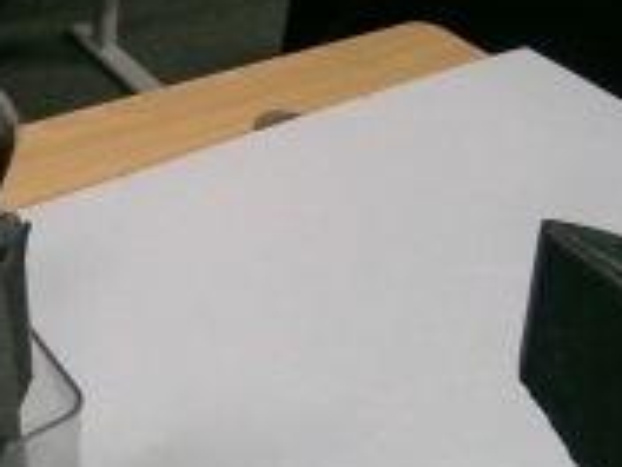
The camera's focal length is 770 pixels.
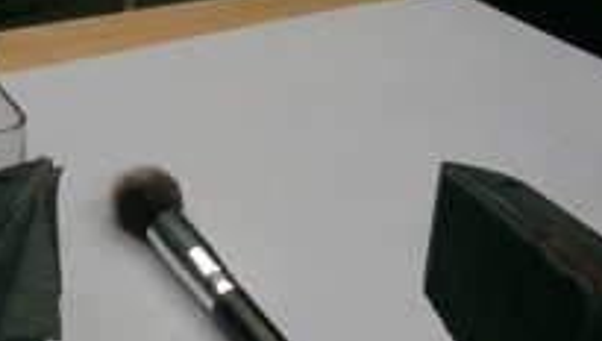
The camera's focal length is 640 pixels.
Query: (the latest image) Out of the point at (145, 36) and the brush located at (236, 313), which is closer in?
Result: brush located at (236, 313)
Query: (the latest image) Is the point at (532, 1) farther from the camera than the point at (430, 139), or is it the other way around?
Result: point at (532, 1)
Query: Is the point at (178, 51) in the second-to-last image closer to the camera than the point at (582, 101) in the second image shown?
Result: No.
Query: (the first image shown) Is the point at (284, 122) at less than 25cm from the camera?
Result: No.
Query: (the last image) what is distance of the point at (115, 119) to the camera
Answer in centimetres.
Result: 36.8
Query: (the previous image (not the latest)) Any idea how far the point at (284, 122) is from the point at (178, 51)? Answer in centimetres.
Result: 160.1
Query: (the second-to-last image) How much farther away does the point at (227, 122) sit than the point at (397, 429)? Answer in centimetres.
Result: 19.7
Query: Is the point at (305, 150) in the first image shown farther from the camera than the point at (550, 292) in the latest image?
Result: Yes.
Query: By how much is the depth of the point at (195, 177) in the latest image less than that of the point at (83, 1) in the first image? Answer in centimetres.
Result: 180.1
